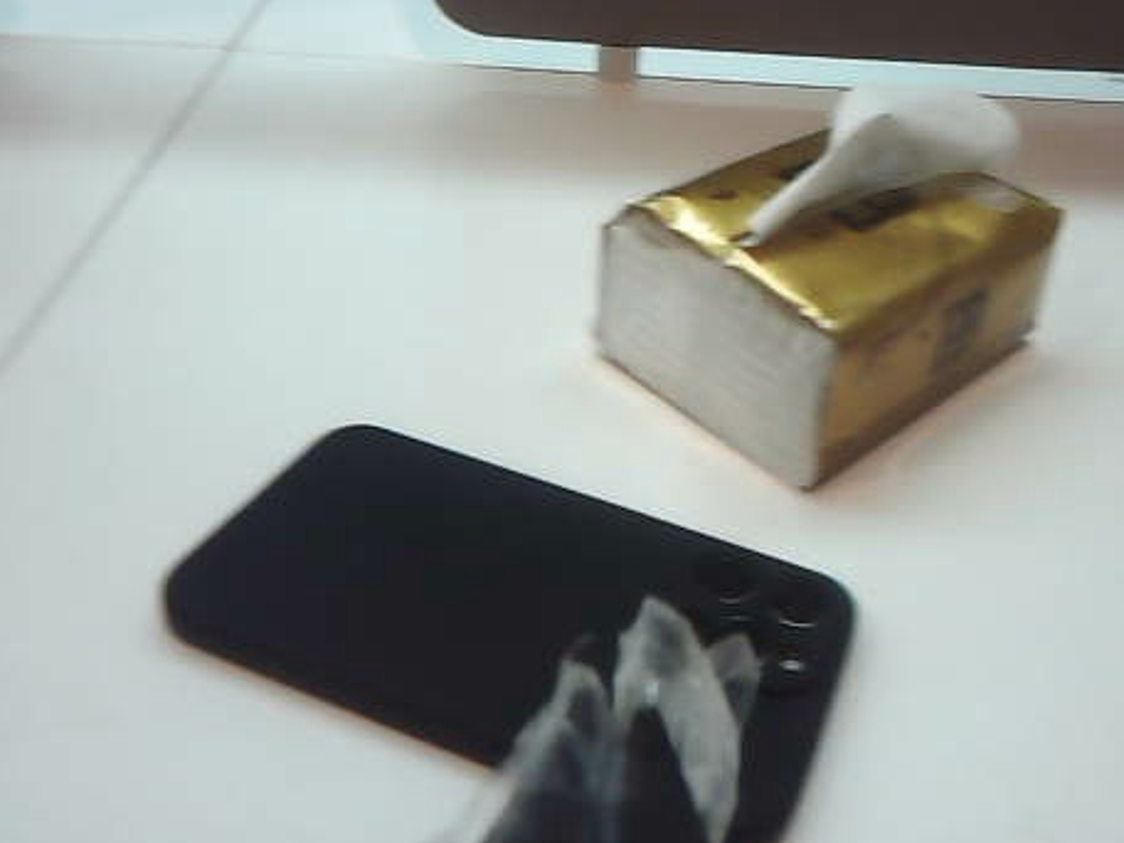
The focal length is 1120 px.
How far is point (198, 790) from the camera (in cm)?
23.8
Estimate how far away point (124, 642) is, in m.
0.268
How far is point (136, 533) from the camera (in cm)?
29.8
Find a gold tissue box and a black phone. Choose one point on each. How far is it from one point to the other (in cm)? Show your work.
Gold tissue box: pixel (812, 338), depth ~ 31.4 cm
Black phone: pixel (412, 582), depth ~ 27.9 cm
Offset across the image ~ 11.8 cm
Depth offset = 31.4 - 27.9 = 3.5 cm
Straight-line distance = sqrt(offset across the image**2 + depth offset**2) = sqrt(11.8**2 + 3.5**2) = 12.3 cm
